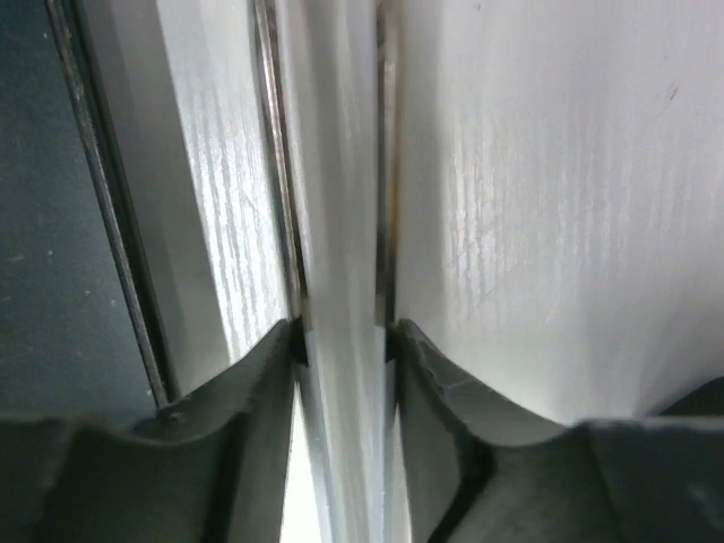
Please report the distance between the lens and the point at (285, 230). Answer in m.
The point at (285, 230) appears at a camera distance of 0.141 meters.
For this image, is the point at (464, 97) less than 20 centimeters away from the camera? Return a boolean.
True
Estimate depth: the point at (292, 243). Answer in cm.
The camera is separated from the point at (292, 243) by 14.2 centimeters.
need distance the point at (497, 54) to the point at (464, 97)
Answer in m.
A string stretched from the point at (497, 54) to the point at (464, 97) would measure 0.013 meters.
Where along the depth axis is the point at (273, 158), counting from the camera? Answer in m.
The estimated depth of the point at (273, 158) from the camera is 0.134 meters.
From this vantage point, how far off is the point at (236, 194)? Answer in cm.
Along the camera's viewing axis, the point at (236, 194) is 13.8 centimeters out.
